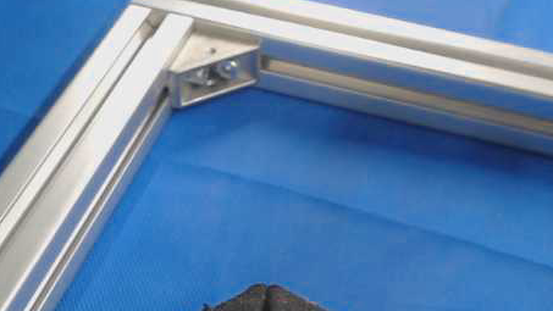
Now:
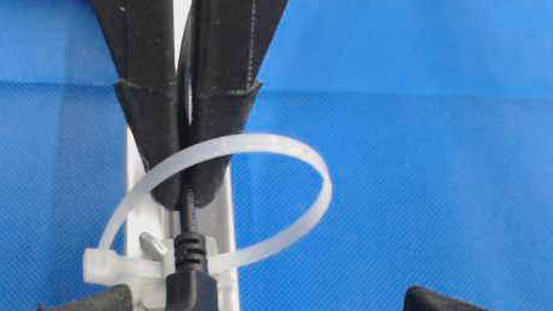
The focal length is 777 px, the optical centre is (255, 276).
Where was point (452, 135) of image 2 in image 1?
out of view
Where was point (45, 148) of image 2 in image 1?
out of view
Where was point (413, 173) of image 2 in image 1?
out of view
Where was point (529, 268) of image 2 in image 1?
out of view
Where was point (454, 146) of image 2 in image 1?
out of view
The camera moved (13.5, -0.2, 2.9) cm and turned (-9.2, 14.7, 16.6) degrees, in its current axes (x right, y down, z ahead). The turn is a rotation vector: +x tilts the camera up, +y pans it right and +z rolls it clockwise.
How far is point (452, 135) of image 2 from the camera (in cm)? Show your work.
Match in image 1: out of view, so can't triangulate
Estimated depth ~ 26.4 cm
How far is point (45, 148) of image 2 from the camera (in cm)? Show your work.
Match in image 1: out of view, so can't triangulate
Estimated depth ~ 24.6 cm
